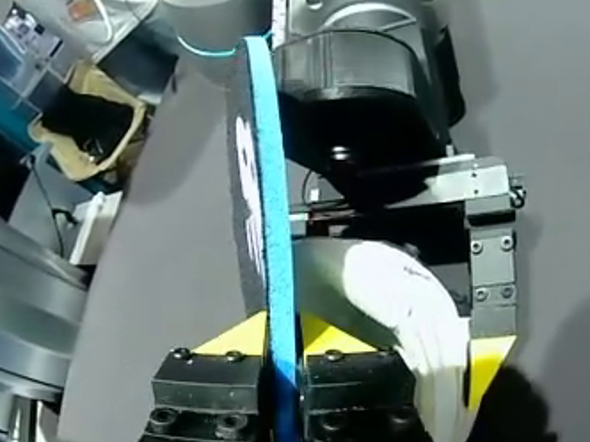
the spot at 29,144 distance from viewpoint = 169.3 centimeters
the spot at 221,288 depth from viewpoint = 29.7 centimeters
closest to lens, the spot at 111,231 or the spot at 107,329 = the spot at 107,329
the spot at 459,9 depth (from camera) = 29.1 centimeters
